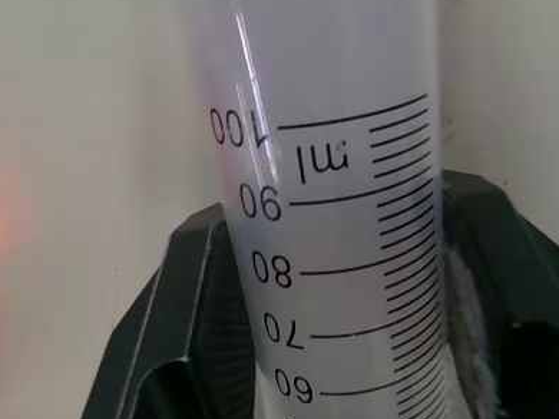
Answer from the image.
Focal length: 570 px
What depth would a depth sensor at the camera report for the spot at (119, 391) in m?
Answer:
0.063 m
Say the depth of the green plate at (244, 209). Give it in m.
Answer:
Not in the image
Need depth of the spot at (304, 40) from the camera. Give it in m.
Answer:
0.068 m
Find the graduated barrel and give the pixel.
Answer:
(338, 233)
